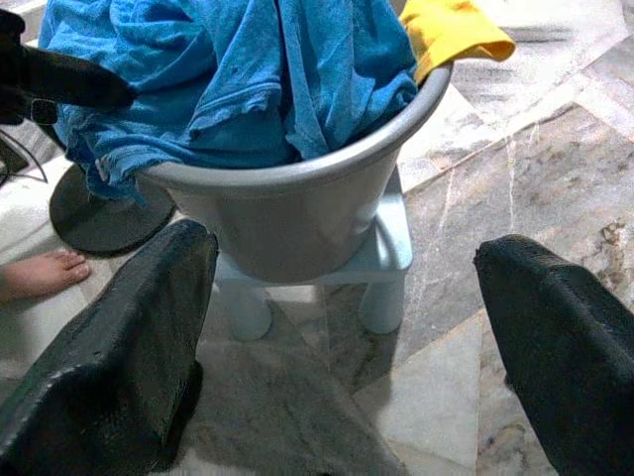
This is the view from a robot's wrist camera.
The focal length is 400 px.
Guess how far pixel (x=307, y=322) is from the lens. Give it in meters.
Approx. 0.819 meters.
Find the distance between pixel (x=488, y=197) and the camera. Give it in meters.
Approx. 0.930 meters.
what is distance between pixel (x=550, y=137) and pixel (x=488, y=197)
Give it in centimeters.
Approx. 25.8 centimeters.
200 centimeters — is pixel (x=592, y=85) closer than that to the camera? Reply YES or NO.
YES.
